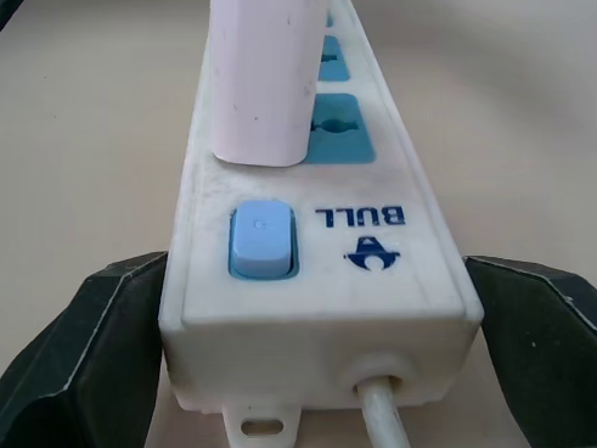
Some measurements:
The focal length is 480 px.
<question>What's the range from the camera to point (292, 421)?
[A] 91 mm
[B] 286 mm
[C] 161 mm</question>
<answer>A</answer>
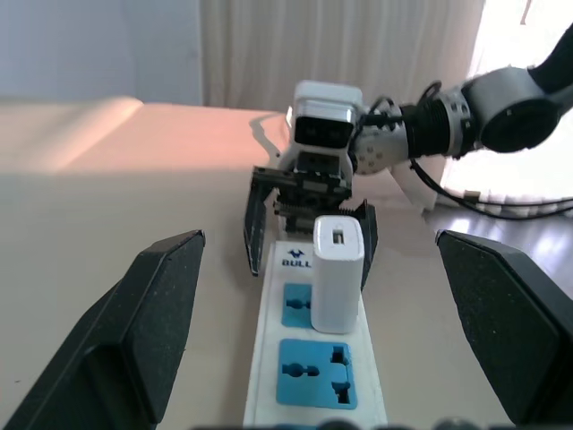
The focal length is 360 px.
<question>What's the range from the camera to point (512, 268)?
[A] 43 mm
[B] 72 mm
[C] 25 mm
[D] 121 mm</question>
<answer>B</answer>
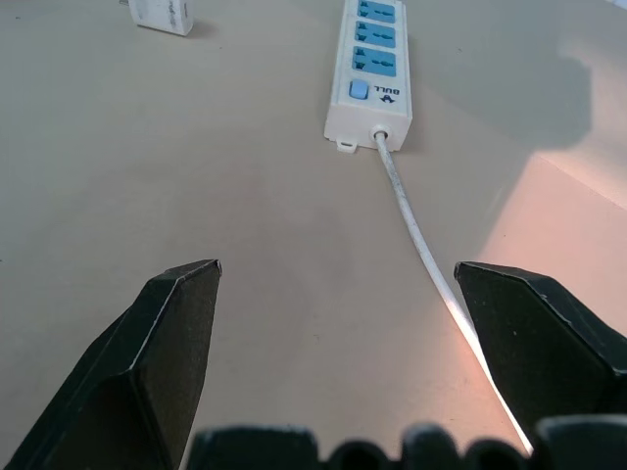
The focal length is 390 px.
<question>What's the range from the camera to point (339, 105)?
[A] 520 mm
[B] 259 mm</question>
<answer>B</answer>
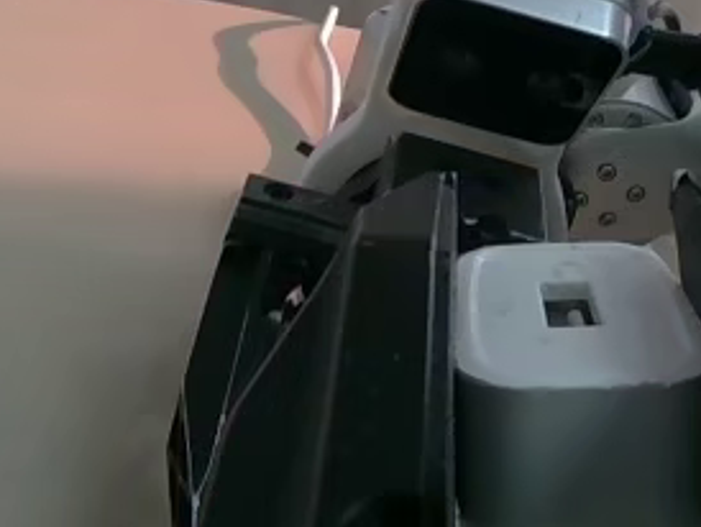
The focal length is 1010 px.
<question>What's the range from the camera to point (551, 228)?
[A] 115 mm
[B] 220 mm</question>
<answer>B</answer>
